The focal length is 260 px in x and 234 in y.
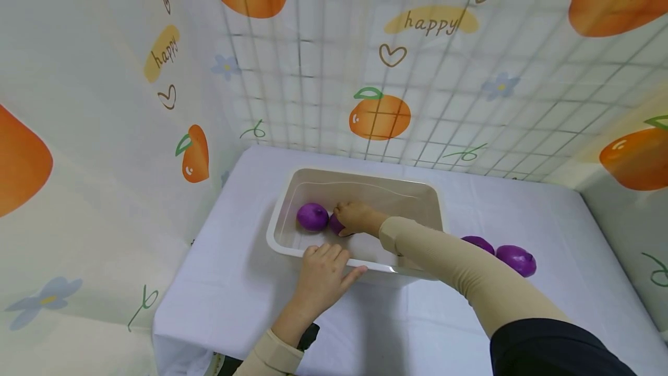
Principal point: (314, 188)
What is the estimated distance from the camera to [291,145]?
85.2 cm

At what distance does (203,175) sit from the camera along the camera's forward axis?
26.82 inches

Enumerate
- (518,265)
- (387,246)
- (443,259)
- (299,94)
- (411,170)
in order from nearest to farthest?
(443,259)
(387,246)
(518,265)
(299,94)
(411,170)

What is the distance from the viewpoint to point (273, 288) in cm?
55.5

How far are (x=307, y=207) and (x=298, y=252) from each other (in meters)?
0.182

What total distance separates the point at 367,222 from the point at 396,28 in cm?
40.8

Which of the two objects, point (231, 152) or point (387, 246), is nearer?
point (387, 246)

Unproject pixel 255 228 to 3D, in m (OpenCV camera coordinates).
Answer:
(-0.150, 0.113, 0.662)

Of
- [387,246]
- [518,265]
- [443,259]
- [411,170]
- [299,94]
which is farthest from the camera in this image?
[411,170]

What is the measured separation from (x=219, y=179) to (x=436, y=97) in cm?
69.6

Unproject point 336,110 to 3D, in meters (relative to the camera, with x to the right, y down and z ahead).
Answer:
(0.059, -0.229, 0.688)

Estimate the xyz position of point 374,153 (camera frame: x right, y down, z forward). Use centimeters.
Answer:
(18.3, -11.9, 79.4)

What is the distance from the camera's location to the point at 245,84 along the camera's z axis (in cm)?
68.1

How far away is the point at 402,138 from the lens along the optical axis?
0.717 m

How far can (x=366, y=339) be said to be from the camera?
1.648 feet

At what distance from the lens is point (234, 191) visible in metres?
0.741

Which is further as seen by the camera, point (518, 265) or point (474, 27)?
point (518, 265)

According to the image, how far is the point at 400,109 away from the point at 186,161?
1.725 ft

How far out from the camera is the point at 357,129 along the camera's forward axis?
72.3cm

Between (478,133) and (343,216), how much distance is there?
0.430 meters

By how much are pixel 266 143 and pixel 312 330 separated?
0.633m

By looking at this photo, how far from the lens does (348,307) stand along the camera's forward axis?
0.541 m

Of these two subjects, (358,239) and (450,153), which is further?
(450,153)
